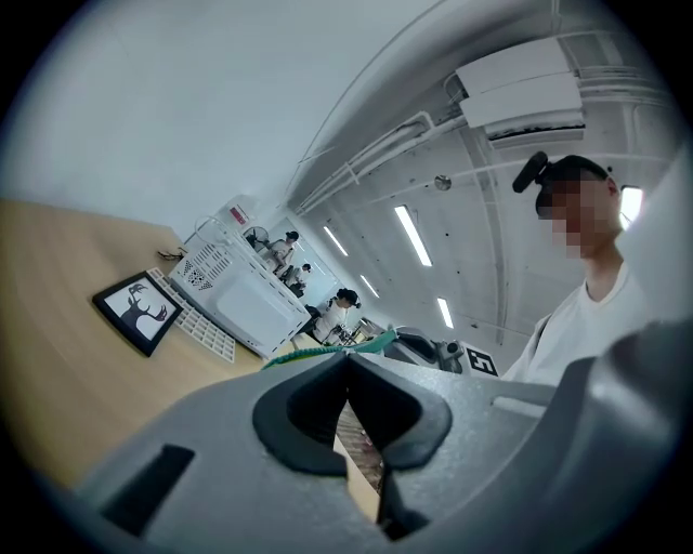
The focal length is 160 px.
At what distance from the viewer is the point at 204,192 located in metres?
0.825

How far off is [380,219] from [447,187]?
2.643 m

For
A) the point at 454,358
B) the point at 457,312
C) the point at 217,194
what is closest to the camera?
the point at 454,358

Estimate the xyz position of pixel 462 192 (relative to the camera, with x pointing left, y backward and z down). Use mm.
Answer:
(-1827, -2094, -1275)

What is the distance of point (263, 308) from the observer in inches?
19.80

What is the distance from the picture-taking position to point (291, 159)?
5.142ft

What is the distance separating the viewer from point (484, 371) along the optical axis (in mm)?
181

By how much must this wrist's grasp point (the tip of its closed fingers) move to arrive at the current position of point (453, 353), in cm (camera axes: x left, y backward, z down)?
(-16.4, -11.1, 7.7)

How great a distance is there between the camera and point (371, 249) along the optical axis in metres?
5.555

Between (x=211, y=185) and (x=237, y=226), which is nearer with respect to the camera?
(x=211, y=185)

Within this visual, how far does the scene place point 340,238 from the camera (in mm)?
5738

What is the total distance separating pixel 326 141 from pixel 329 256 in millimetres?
4318

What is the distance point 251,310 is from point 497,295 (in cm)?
390.6

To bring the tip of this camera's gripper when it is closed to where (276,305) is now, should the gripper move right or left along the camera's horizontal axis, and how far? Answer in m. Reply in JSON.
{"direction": "left", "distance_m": 0.248}

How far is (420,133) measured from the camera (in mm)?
1278

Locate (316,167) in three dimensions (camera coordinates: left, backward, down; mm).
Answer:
(581, -2828, -2065)

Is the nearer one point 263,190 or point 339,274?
point 263,190

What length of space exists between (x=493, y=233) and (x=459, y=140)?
1.400m

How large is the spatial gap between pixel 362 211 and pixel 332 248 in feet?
6.547

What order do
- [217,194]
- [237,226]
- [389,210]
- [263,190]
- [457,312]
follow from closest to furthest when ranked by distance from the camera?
[217,194], [237,226], [263,190], [389,210], [457,312]

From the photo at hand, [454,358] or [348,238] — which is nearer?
[454,358]

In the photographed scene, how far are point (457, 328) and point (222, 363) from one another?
5.678m

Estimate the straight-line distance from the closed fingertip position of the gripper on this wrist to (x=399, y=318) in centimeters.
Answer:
625.7

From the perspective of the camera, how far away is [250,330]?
0.489 m

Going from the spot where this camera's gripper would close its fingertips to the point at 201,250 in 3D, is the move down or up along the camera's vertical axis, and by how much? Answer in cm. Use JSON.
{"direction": "up", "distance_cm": 12.1}

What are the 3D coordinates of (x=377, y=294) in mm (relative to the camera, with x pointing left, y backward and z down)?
(-1215, -6347, 868)

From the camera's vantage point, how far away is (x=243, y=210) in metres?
1.428
